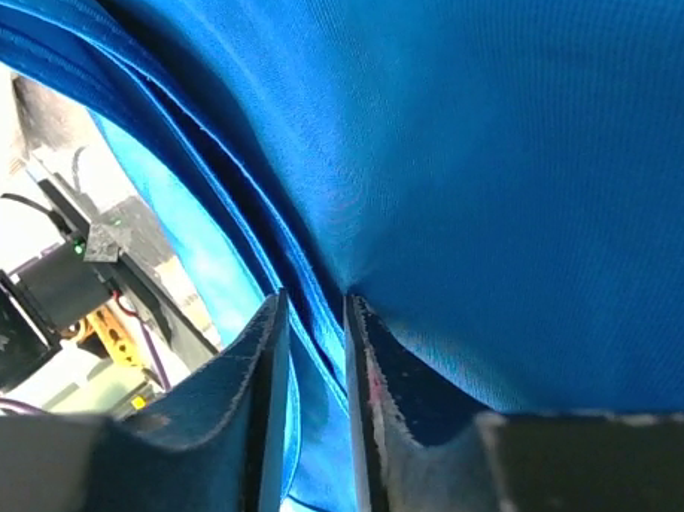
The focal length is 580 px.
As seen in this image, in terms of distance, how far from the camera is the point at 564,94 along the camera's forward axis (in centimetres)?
6.7

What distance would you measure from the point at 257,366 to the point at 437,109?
0.053 m

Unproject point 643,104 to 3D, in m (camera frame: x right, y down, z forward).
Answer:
(0.032, -0.016, 0.062)

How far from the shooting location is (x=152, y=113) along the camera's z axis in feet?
0.483

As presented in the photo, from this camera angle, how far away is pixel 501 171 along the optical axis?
8.3cm

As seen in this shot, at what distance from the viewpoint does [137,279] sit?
45.2 centimetres

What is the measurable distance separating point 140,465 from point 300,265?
0.360 ft

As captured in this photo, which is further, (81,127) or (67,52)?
(81,127)

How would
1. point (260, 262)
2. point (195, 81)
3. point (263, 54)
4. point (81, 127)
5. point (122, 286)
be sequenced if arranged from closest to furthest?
1. point (263, 54)
2. point (195, 81)
3. point (260, 262)
4. point (81, 127)
5. point (122, 286)

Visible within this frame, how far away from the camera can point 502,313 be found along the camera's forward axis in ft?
0.343

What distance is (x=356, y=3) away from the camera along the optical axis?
8.1cm

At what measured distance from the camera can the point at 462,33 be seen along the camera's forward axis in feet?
0.235

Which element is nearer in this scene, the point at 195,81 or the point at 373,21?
the point at 373,21

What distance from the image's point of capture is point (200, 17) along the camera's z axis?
4.51 inches

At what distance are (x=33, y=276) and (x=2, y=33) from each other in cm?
38.0

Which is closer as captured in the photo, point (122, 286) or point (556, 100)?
point (556, 100)

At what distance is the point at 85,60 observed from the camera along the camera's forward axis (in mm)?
138

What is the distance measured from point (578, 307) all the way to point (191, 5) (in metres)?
0.091

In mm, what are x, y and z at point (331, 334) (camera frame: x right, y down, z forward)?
(-3, 21, 163)

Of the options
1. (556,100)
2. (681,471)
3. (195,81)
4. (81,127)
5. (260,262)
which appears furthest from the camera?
(81,127)

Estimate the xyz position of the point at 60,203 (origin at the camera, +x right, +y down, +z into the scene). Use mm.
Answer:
(-247, -46, 501)

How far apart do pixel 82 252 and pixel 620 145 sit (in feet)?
1.580

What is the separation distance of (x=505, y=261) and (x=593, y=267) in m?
0.016
